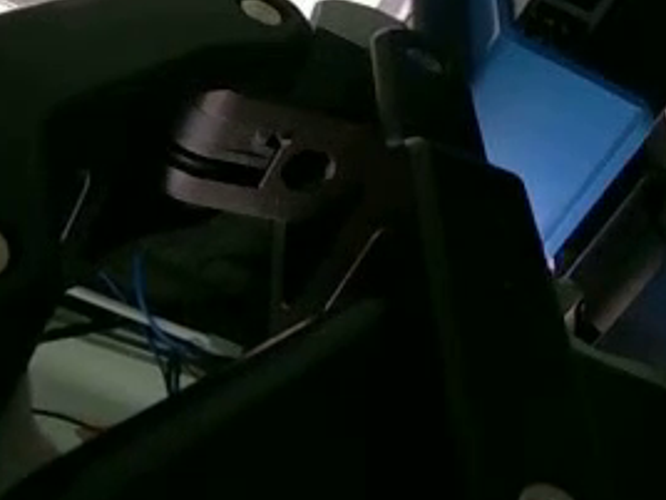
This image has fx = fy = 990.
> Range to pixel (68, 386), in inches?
55.9 inches.
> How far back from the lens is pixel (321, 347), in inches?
3.2 inches.
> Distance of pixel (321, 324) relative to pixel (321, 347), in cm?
0.4 centimetres.
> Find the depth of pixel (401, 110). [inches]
4.0 inches.
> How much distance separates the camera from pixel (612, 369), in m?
0.090 metres.
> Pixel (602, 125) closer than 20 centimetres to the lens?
Yes.
